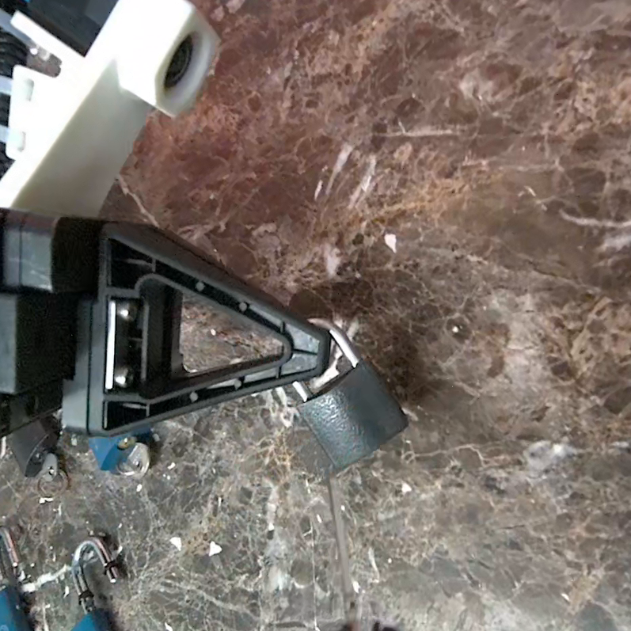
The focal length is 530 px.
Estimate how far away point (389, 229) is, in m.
0.23
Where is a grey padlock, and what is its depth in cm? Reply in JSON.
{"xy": [353, 414], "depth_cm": 18.8}
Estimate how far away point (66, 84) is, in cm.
16.3
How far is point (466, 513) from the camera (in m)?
0.20
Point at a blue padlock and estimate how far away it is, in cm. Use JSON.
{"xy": [5, 629], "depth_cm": 33.6}
